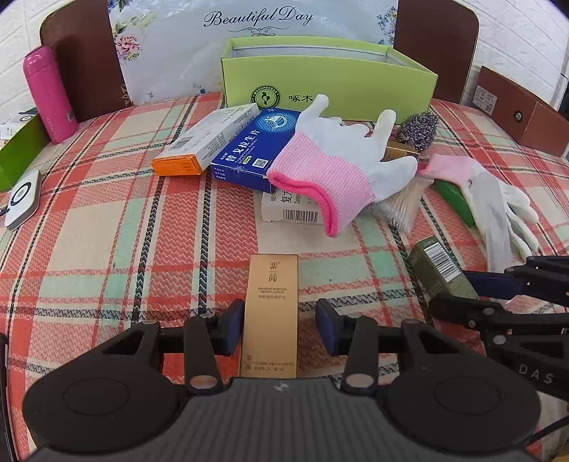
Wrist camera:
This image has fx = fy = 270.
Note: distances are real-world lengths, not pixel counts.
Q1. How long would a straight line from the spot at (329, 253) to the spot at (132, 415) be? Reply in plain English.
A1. About 16.9cm, straight-line.

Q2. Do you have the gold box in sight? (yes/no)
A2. Yes.

